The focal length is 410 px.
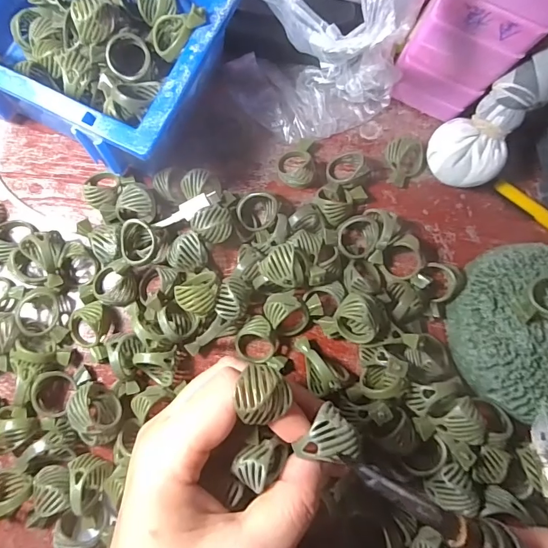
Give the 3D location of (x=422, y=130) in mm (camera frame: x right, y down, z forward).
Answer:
(102, -104, 297)

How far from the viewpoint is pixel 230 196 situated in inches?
9.99

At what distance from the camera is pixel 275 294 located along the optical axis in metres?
0.26

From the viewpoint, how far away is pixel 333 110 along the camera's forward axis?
0.28 metres

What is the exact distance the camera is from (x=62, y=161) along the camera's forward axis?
0.26 m

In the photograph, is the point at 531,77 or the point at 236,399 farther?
the point at 531,77

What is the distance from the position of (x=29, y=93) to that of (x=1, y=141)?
9.9 centimetres

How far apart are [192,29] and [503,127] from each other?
0.19 m

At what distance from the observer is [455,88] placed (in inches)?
10.54

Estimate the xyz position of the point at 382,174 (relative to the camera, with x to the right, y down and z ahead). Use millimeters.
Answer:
(71, -71, 288)

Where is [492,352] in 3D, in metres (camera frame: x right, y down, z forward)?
(0.121, 0.041, 0.263)

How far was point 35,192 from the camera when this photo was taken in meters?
0.25

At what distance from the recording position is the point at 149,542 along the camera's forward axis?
0.16m

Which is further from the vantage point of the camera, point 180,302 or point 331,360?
point 331,360

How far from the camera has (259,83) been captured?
275mm

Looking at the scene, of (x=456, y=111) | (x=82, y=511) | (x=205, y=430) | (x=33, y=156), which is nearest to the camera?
(x=205, y=430)

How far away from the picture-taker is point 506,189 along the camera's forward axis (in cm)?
29.1

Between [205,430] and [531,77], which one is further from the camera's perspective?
[531,77]

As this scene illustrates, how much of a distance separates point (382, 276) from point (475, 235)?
70 millimetres

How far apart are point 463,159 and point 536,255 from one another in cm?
7.2

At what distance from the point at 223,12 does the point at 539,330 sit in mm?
250

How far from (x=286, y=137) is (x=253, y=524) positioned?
21.9cm

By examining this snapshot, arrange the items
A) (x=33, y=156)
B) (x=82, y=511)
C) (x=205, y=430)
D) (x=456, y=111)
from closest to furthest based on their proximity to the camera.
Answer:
(x=205, y=430) → (x=82, y=511) → (x=33, y=156) → (x=456, y=111)
